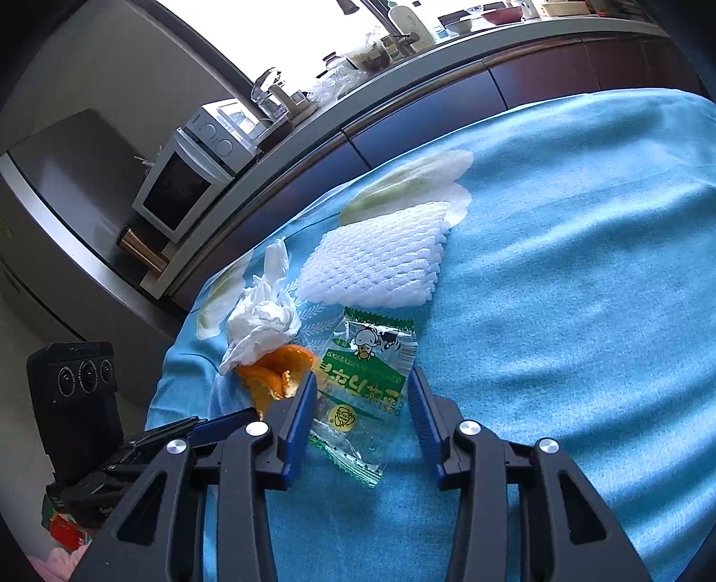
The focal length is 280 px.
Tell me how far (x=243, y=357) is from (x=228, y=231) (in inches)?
21.23

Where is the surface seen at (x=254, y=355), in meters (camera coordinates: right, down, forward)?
(-0.066, 0.029, 0.163)

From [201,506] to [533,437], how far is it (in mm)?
115

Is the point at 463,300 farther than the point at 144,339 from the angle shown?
No

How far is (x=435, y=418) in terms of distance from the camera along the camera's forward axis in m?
0.083

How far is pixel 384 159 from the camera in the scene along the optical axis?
500 millimetres

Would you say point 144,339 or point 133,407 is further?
point 133,407

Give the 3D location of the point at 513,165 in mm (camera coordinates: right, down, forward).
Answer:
(110, -104, 155)

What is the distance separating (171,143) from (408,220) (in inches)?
30.94

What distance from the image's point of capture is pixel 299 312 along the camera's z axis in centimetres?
21.9

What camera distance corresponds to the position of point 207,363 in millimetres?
278

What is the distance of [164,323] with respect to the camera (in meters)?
0.735

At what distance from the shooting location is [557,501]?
0.140ft

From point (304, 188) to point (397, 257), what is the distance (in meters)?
0.469

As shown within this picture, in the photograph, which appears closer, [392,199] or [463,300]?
[463,300]

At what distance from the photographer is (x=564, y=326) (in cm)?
9.3

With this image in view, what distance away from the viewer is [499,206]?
0.149 m
